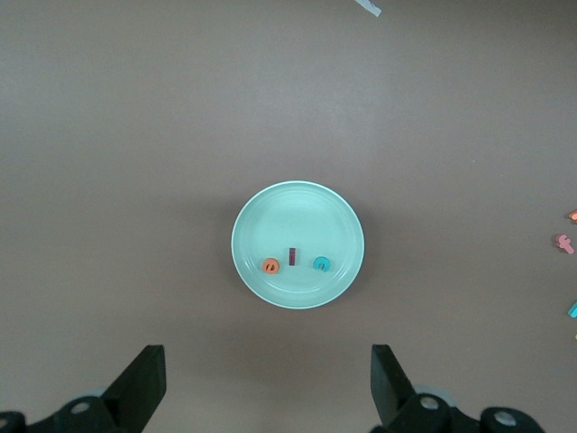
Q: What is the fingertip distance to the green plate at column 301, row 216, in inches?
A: 14.8 inches
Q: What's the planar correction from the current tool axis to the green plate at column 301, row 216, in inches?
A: 1.0 inches right; 1.4 inches up
